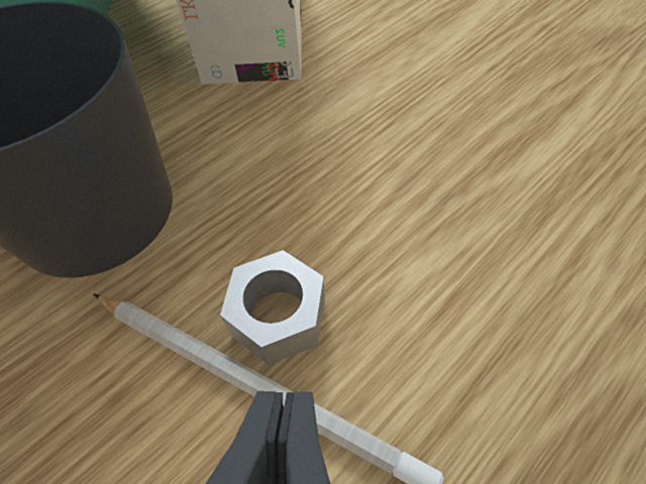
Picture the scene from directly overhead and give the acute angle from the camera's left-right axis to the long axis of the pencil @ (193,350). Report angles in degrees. About 28 deg
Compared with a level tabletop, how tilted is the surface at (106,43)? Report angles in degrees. About 85 deg
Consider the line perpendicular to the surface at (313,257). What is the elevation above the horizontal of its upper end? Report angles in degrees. About 90 deg
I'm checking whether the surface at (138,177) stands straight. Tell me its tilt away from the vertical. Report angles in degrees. About 5 deg
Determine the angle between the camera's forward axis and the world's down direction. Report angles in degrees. About 35 deg
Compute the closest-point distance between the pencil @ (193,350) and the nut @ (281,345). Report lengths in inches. About 0.2 inches
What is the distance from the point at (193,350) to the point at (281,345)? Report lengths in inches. About 1.2 inches
